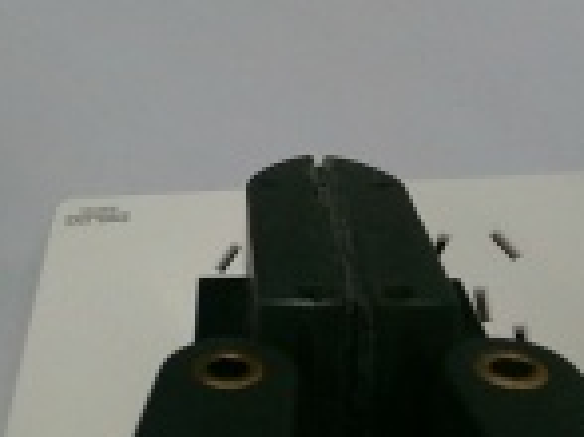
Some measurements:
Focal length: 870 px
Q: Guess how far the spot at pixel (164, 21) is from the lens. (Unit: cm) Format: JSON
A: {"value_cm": 28.0}
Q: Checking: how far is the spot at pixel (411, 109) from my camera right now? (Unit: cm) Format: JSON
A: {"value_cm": 24.6}
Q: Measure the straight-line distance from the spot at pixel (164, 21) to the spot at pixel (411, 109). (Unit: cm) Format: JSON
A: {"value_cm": 8.9}
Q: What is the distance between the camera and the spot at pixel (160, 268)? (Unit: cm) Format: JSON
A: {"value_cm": 18.5}
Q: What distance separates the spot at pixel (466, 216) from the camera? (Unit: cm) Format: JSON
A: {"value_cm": 18.8}
